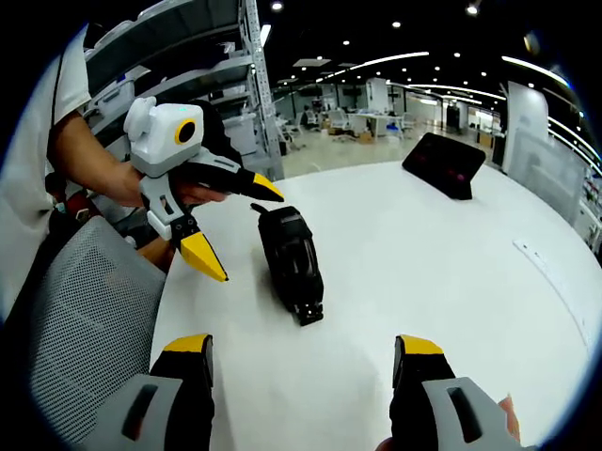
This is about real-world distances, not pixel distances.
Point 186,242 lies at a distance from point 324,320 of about 5.7 in.
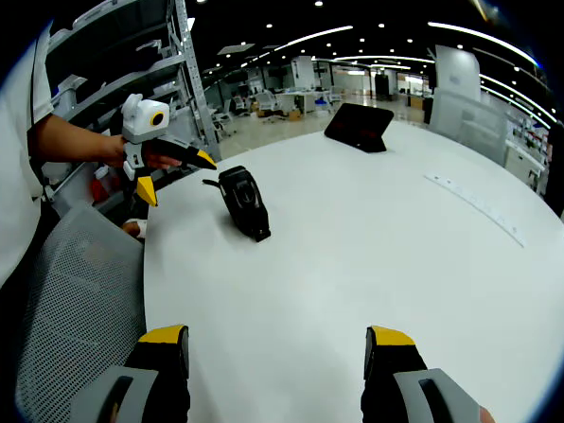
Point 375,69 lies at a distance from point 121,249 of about 266.4 in.
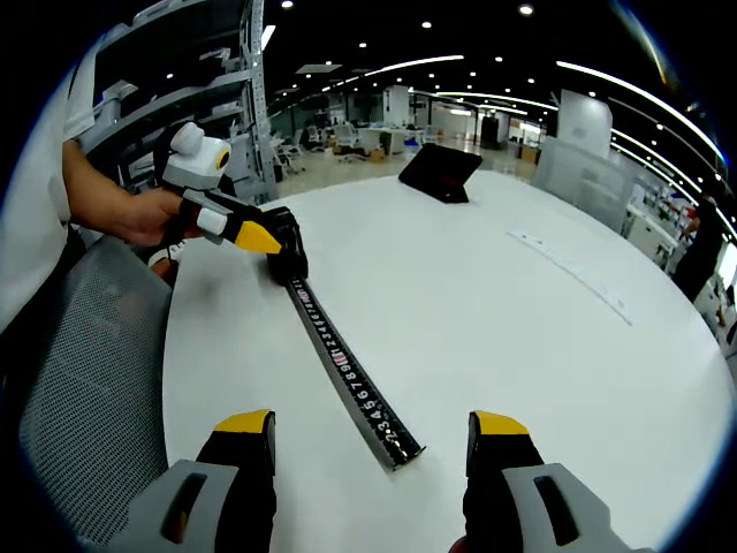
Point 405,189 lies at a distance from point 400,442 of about 21.1 in.
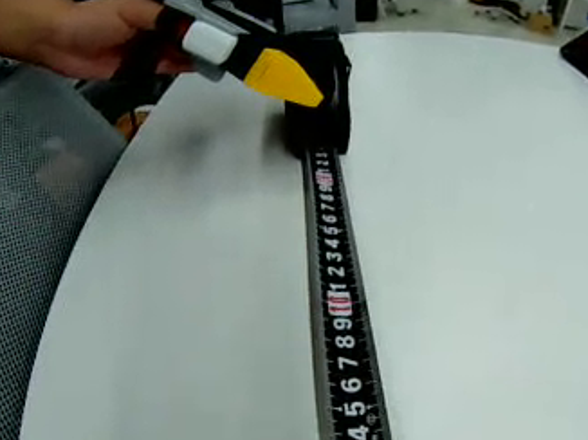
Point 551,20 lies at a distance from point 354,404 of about 177.5 in.
